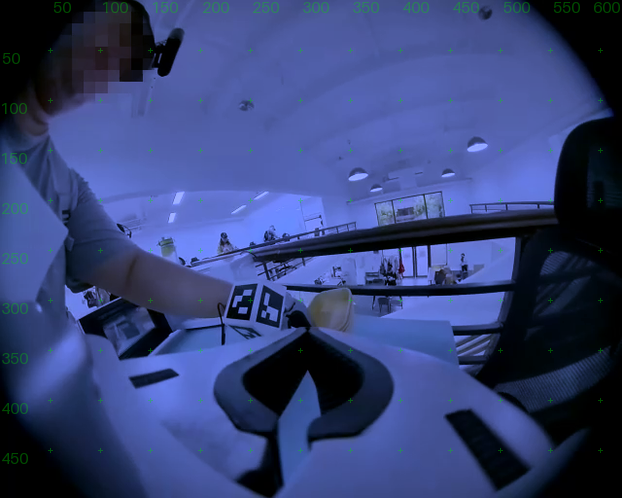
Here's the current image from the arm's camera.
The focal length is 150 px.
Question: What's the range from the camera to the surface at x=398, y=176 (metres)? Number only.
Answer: 4.83

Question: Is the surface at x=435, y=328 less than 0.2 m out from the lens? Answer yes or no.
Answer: no

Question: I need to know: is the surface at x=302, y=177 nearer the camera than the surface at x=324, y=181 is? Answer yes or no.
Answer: yes

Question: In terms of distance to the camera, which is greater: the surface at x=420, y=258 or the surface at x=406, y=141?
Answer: surface at x=420, y=258

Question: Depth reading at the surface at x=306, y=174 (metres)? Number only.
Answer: 4.00

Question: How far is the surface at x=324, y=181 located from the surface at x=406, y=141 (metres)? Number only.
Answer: 2.90

